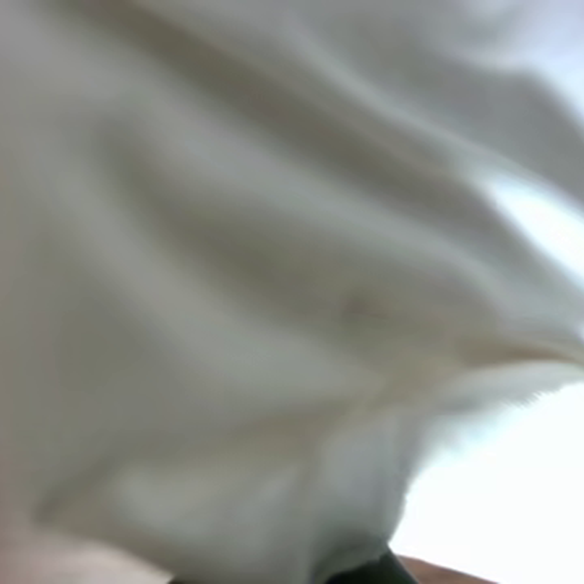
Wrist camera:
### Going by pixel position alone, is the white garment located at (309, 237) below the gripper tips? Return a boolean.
False

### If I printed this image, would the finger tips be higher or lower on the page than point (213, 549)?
Higher

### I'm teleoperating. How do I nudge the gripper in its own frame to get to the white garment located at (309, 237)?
Right 4 millimetres, up 37 millimetres and forward 25 millimetres

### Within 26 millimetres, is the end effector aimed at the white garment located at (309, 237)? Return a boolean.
False

